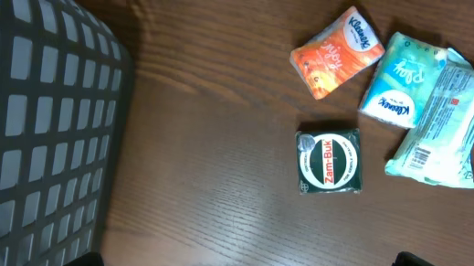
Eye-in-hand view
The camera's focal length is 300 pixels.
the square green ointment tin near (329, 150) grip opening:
6.0cm.
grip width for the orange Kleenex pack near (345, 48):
4.9cm.
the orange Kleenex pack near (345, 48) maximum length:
7.5cm.
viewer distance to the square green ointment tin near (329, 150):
29.3cm.
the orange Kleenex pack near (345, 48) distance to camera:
26.8cm.
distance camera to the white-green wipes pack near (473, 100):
25.2cm.
